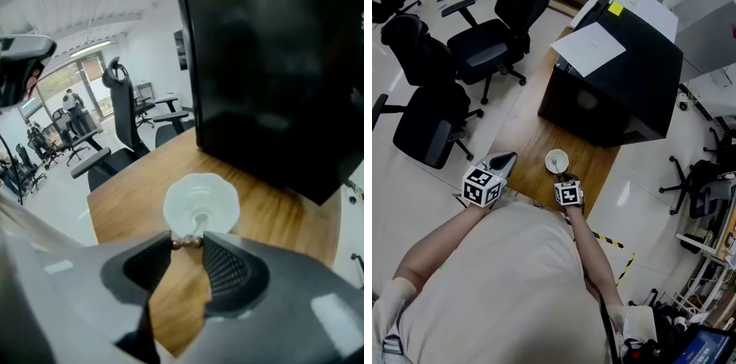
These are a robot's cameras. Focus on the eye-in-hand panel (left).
Could you estimate how far the point at (112, 183) is from the camera? Measure in cm.
=> 33.3 cm.
Could you estimate how far the point at (119, 143) is from the camera? Measure in cm.
=> 232.4 cm.
Could you estimate how far the point at (134, 182) is from the camera? Measure in cm.
=> 32.3 cm.
Could you estimate how far the point at (212, 268) is from the camera? Measure in cm.
=> 9.4 cm.
Could you estimate how far the point at (156, 111) is from the camera? Measure in cm.
=> 290.0 cm.
Could you estimate how far the point at (196, 103) is from the camera? Measure in cm.
=> 24.9 cm.
how far the point at (112, 183) from the point at (176, 122)
Measure in cm.
=> 57.1 cm.
Let me know the depth of the point at (176, 122). Measure in cm.
=> 70.5 cm.
